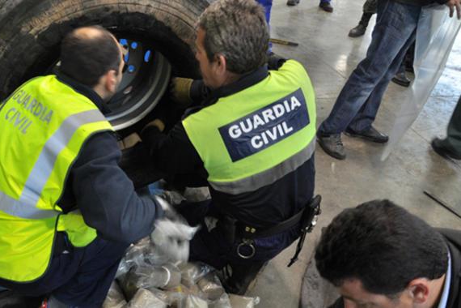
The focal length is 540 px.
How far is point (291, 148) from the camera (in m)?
1.900
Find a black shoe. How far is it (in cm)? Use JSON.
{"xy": [240, 276], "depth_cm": 223.2}
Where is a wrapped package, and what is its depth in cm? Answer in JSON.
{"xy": [150, 278], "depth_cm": 215.0}
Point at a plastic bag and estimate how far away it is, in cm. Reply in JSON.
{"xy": [425, 66], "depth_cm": 287.5}
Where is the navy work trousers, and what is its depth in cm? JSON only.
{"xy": [225, 242], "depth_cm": 214.3}
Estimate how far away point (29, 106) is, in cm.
168.6
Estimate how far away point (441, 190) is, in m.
3.034
